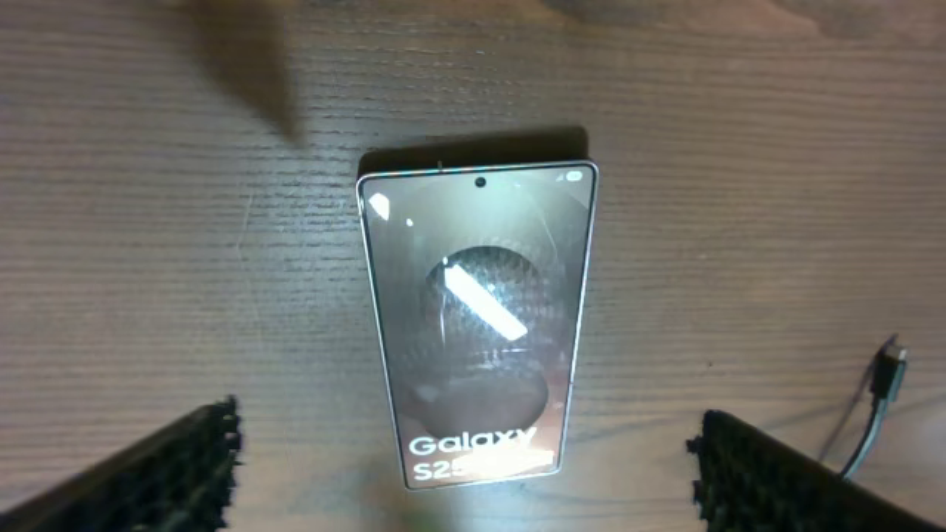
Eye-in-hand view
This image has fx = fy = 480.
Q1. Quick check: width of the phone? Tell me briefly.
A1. Roughly 7.7 cm.

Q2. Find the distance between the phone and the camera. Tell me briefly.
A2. Looks like 16.1 cm.

